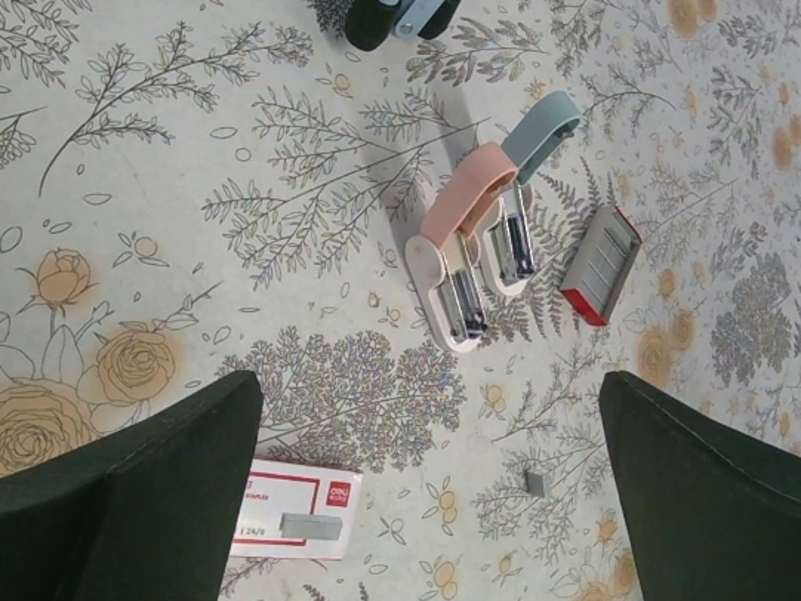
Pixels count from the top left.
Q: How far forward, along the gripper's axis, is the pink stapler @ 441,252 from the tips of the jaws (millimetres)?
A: 123
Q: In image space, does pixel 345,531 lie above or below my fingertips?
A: below
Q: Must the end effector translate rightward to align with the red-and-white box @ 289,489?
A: no
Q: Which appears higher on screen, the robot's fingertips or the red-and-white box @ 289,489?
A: the robot's fingertips
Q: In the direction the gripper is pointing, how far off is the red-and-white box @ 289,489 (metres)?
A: 0.022
